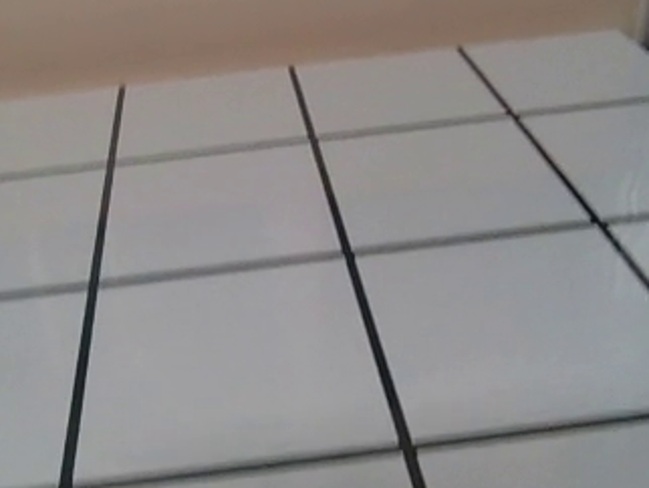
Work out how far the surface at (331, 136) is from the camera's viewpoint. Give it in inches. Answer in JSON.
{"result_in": 15.7}
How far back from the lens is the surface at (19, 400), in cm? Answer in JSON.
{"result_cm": 25.1}
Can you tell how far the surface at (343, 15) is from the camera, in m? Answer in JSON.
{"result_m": 0.495}
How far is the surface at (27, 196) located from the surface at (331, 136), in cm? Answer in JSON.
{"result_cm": 14.9}
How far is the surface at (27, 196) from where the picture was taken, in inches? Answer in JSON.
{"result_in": 14.3}
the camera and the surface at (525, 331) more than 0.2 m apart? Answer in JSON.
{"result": true}
